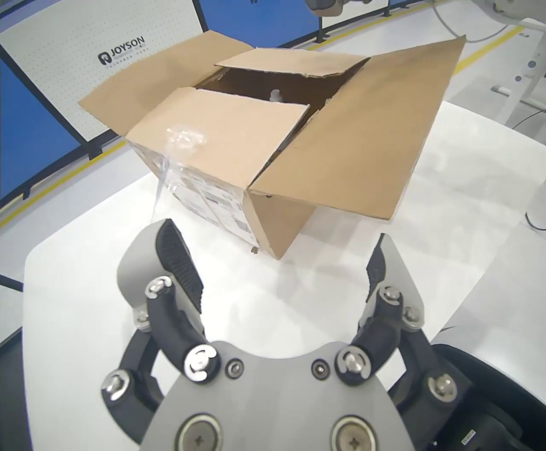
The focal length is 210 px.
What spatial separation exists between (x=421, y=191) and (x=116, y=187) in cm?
198.1

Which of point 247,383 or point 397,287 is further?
point 397,287

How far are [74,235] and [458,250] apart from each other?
71.7 cm

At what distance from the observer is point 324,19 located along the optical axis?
242.3cm

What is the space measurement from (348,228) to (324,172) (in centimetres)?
19.7

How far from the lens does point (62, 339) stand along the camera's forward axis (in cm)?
30.1

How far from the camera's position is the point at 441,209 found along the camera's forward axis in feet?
1.037

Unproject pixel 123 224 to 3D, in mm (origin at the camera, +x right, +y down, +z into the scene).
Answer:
(-326, -1, 415)

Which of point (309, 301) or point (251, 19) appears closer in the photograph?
point (309, 301)

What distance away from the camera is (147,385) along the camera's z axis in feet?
0.222

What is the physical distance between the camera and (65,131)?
164.2 cm

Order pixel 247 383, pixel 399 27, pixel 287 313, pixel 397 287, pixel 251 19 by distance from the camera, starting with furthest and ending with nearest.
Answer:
pixel 399 27 > pixel 251 19 > pixel 287 313 > pixel 397 287 > pixel 247 383

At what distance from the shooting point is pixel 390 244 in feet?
0.365

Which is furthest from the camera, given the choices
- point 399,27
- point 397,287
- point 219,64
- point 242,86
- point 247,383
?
point 399,27

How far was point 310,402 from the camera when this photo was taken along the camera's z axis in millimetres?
50

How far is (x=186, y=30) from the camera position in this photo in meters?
1.747

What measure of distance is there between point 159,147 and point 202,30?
7.990 feet

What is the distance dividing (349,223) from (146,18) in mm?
2417

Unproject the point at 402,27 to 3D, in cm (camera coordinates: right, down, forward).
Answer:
(167.0, -268.2, 250.9)

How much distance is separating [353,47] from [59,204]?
134.75 inches

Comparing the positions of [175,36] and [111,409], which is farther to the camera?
[175,36]

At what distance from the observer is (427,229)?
0.304m

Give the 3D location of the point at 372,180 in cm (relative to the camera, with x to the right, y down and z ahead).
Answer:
(5.9, -2.8, 12.8)
